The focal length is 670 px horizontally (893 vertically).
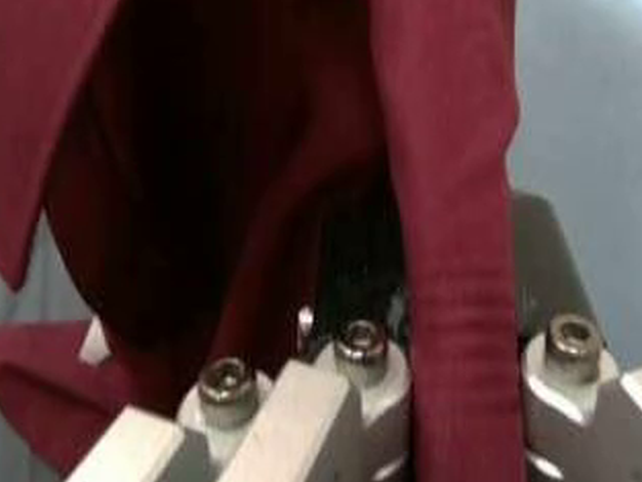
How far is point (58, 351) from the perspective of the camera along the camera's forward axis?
0.55m

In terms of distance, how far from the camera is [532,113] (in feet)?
1.98

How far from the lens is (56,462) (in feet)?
1.69

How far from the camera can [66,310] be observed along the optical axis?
57.4 cm

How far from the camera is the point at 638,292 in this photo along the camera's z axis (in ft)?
1.92

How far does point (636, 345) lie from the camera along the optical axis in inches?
23.51

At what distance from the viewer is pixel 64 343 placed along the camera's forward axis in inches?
21.90

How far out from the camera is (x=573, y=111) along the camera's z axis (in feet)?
1.90

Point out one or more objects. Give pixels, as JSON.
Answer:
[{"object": "shirt", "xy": [439, 109]}]
